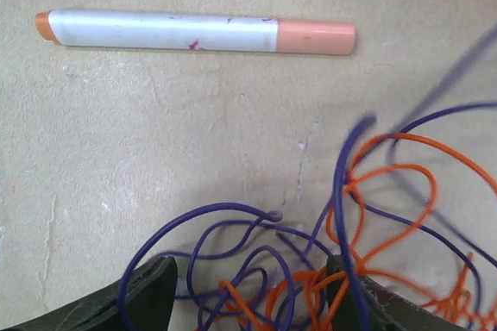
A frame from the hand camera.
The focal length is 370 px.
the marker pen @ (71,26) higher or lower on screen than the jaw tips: Higher.
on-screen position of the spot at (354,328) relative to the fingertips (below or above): Below.
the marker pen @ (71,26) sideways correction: 7 centimeters left.
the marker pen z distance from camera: 14 centimeters.
